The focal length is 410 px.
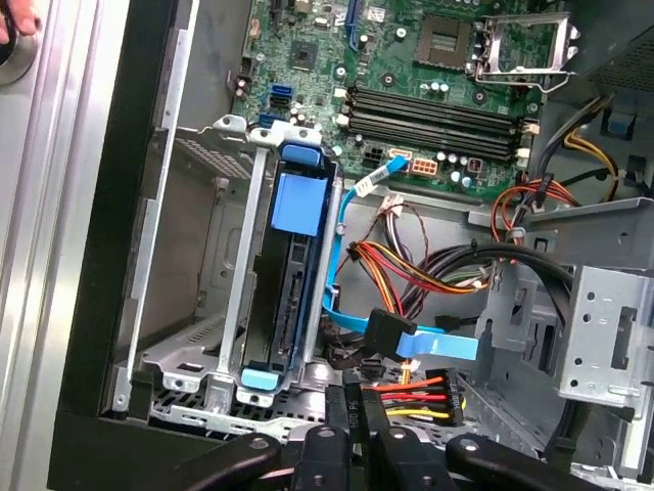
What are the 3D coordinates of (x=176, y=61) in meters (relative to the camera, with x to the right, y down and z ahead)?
(-0.067, -0.083, 0.177)

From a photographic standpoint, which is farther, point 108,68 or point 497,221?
point 108,68

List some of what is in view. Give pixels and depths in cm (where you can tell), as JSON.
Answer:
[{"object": "disk", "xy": [289, 298], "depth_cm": 19.2}, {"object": "metal drive cage", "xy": [232, 266]}]

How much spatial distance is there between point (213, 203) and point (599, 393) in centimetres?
28.9

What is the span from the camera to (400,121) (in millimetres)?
323

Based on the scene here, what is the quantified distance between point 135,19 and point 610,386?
0.264 metres

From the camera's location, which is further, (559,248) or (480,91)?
(480,91)

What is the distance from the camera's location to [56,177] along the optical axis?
34.8 centimetres

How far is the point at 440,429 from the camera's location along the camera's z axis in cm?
16.9

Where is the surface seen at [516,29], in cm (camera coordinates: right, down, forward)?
(15.4, -18.0, 32.5)

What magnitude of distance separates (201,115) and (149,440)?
0.662ft

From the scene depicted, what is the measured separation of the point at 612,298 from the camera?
180mm

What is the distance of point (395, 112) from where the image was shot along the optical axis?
0.320 m

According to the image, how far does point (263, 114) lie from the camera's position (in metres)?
0.325

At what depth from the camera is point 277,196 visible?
185 mm

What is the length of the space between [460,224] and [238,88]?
0.699 ft

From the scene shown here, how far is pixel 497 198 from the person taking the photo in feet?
1.012

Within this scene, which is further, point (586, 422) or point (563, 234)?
point (563, 234)
